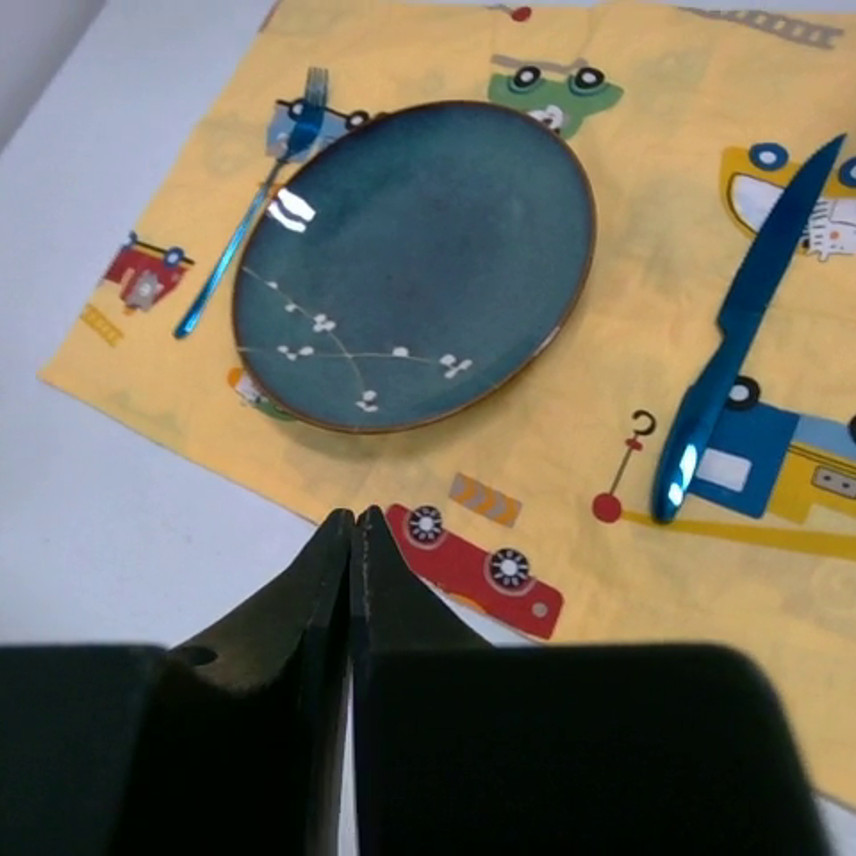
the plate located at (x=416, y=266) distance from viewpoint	408 millimetres.
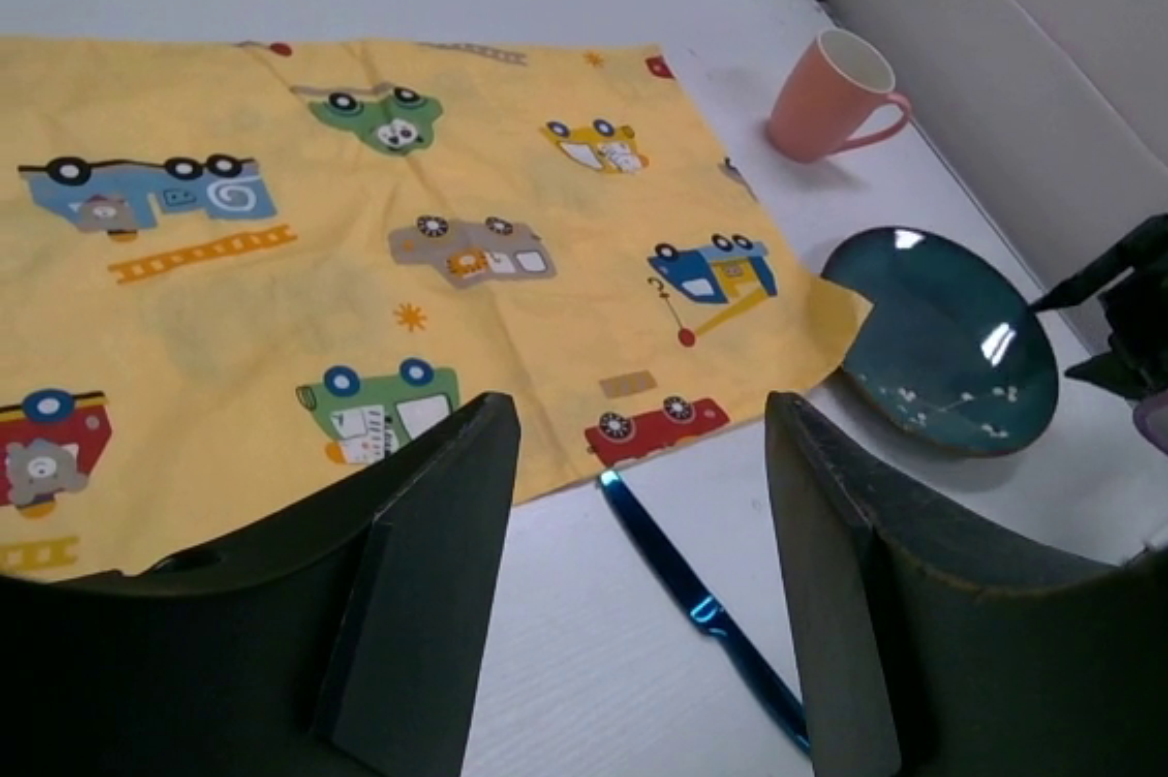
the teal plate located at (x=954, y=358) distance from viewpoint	669 millimetres.
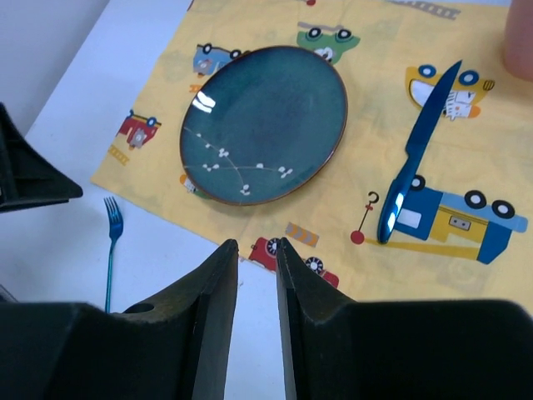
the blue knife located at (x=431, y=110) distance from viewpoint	339 millimetres.
